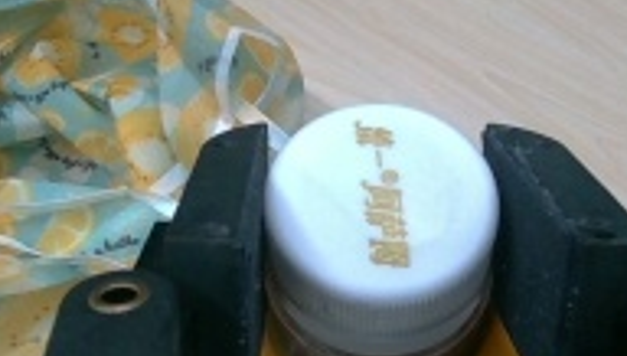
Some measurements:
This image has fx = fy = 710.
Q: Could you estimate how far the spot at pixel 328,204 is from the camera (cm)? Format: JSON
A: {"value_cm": 7.5}
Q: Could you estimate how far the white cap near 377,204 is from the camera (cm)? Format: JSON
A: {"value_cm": 7.4}
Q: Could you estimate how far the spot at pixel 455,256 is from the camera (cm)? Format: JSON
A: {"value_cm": 7.2}
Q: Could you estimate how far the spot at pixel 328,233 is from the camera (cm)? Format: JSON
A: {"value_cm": 7.3}
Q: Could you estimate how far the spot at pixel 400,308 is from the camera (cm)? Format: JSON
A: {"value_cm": 7.1}
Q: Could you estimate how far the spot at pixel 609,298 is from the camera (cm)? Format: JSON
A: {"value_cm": 6.8}
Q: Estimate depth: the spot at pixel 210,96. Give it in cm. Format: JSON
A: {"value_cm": 27.7}
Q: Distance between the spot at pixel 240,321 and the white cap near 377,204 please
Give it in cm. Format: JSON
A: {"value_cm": 1.8}
